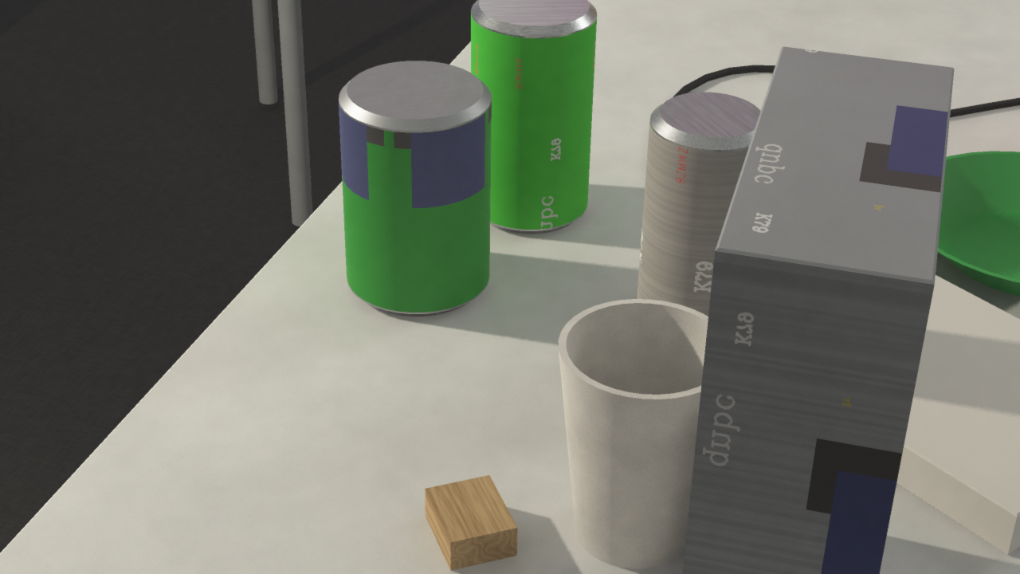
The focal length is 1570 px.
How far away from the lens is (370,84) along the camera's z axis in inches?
30.12

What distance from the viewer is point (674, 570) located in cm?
63.8

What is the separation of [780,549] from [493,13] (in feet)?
1.319

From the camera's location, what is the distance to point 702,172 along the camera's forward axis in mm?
675

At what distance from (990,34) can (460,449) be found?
598mm

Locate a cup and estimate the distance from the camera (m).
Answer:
(632, 430), 0.591 m

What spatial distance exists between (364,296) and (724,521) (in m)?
0.342

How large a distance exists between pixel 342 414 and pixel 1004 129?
49.1 cm

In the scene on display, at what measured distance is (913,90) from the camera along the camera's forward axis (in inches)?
20.86

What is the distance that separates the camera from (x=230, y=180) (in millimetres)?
2194

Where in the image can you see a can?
[416,186]

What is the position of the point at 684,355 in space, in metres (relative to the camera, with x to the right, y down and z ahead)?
(0.071, 0.028, 0.638)

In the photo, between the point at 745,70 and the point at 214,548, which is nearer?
the point at 214,548

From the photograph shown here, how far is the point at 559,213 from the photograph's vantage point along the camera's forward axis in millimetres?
857

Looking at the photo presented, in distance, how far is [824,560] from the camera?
0.486 m

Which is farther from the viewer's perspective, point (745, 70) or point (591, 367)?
point (745, 70)

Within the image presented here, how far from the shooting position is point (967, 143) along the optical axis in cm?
96.5

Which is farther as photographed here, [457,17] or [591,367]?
[457,17]

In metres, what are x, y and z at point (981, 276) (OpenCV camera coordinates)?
(0.241, -0.005, 0.806)
